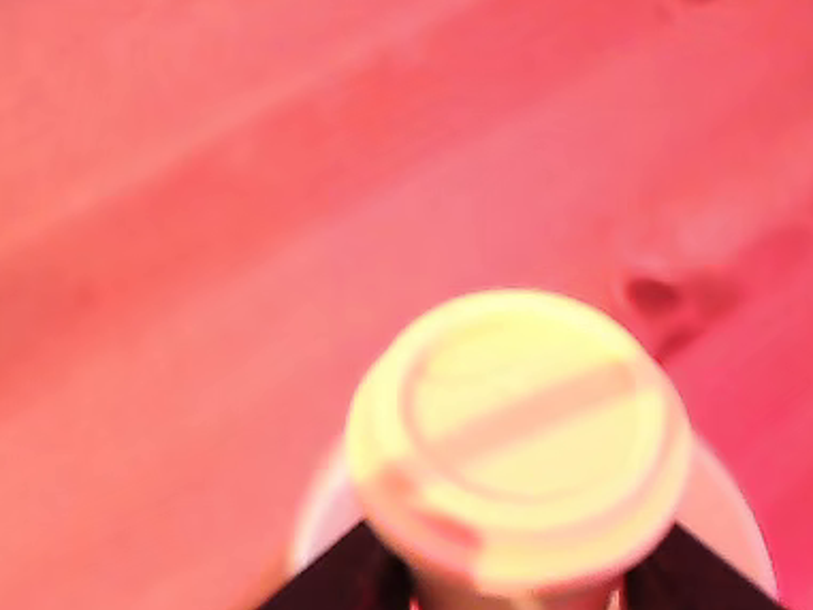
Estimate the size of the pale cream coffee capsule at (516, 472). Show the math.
Physical size: about 3.3 cm
Opposite edges: (391, 347), (620, 576)
Size in pixels = sqrt((620 - 391)^2 + (576 - 347)^2) = 324 px
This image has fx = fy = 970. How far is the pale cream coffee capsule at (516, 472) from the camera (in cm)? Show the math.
Distance from the camera = focal length * physical size / size in pixels = 970 * 3.3 / 324 = 9.9 cm
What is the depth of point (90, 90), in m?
0.31
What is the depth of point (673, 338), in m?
0.27
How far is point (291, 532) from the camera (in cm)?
24.6
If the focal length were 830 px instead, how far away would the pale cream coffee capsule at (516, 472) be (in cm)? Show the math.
Distance from the camera = focal length * physical size / size in pixels = 830 * 3.3 / 324 = 8.5 cm
